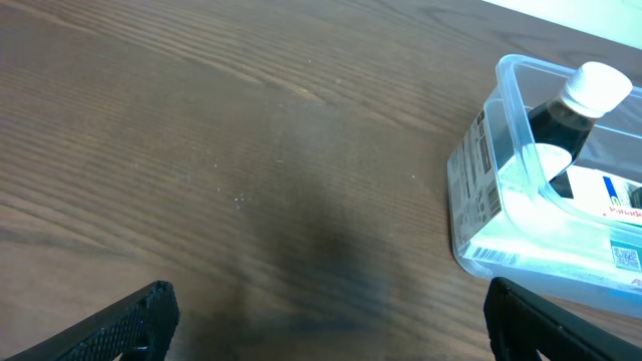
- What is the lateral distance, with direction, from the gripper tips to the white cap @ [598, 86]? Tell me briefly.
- Looks like 16.2cm to the right.
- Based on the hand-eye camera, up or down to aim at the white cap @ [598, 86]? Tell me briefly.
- Up, in the camera frame.
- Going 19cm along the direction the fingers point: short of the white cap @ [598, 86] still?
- Nope.
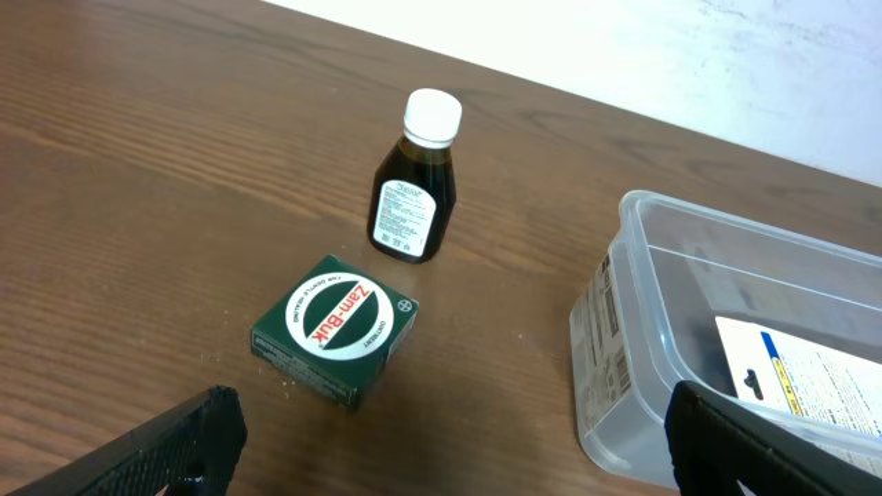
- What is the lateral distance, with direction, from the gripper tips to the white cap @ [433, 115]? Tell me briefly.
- Looks like 0.6cm to the left.
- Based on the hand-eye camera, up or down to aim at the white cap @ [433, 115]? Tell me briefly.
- Up, in the camera frame.
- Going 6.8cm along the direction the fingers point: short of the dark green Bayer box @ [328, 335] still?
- Yep.
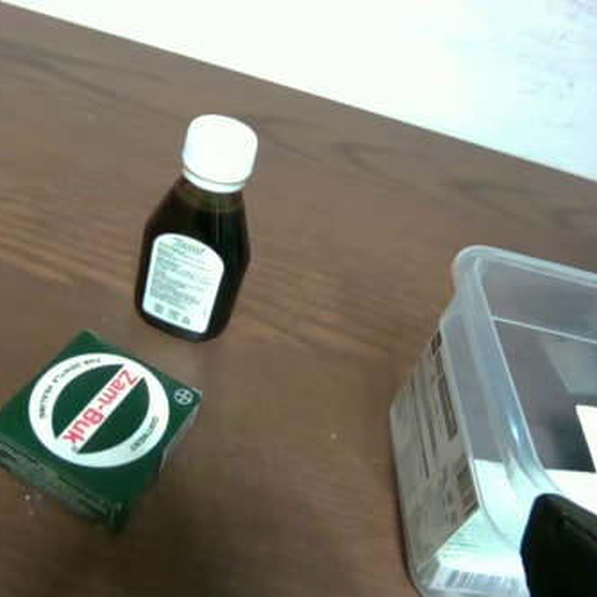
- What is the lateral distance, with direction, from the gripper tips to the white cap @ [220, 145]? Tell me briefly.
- Looks like 0.6cm to the left.
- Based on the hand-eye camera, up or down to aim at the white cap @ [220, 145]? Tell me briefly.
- Up, in the camera frame.
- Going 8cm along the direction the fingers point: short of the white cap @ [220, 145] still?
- Yep.
